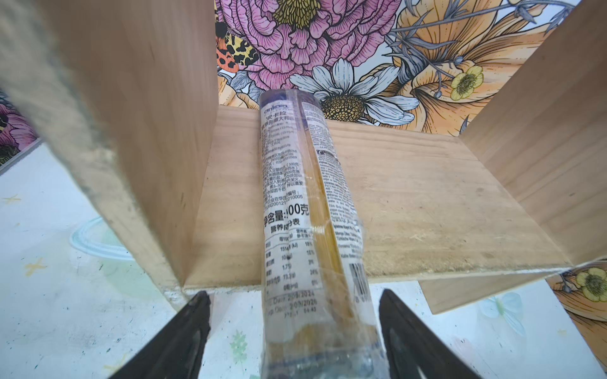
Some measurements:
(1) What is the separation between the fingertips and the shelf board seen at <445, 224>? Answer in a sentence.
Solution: Measured at the fingertips, my distance to the shelf board seen at <445, 224> is 19.8 centimeters.
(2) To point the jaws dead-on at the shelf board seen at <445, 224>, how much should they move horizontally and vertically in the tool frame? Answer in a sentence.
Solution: In the end effector's frame, pointing the fingers straight at the shelf board seen at <445, 224> calls for a shift of 15.5 centimeters to the right and 4.6 centimeters down.
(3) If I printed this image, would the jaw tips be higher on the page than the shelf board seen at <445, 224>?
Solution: No.
